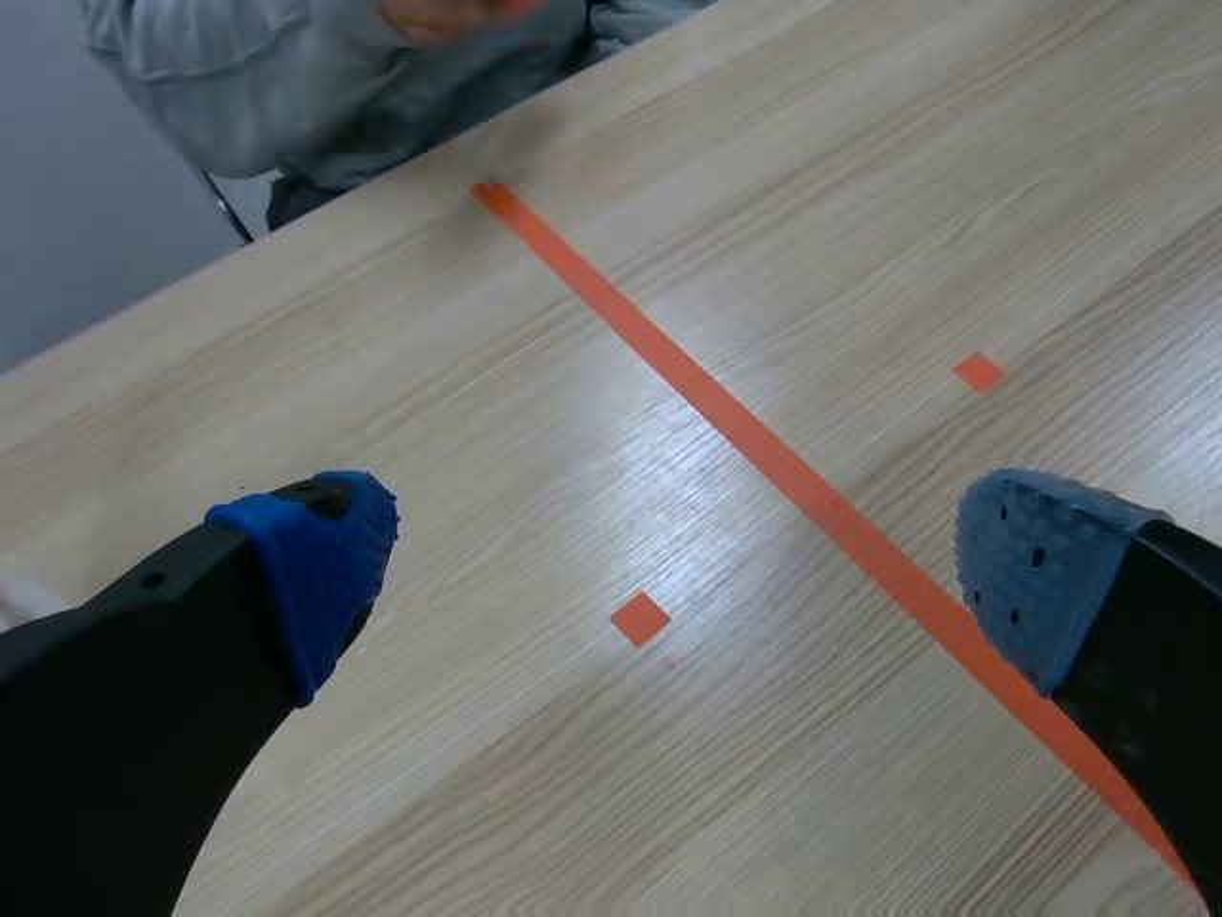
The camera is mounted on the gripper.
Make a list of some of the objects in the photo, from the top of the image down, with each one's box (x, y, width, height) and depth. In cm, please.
- orange tape strip: [472, 183, 719, 698]; 31.6 cm
- orange square sticker: [955, 352, 49, 40]; 38.4 cm
- orange square sticker: [613, 592, 57, 56]; 33.6 cm

